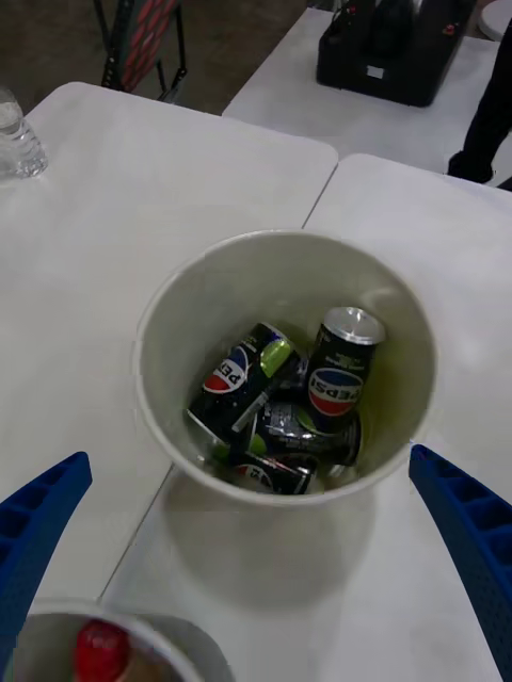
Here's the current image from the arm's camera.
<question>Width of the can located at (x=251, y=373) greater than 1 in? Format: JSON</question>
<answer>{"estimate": true}</answer>
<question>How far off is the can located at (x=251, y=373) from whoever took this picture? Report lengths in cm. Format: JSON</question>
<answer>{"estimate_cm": 35.2}</answer>
